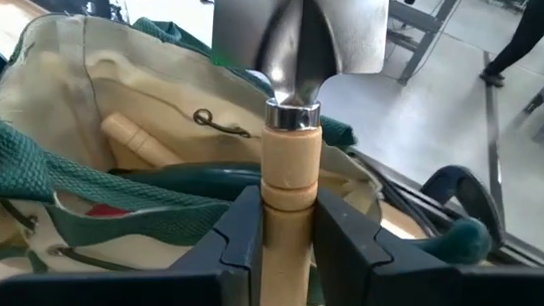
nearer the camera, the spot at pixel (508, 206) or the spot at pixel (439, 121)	spot at pixel (508, 206)
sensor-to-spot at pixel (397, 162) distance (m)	1.95
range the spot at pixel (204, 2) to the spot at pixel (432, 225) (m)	3.01
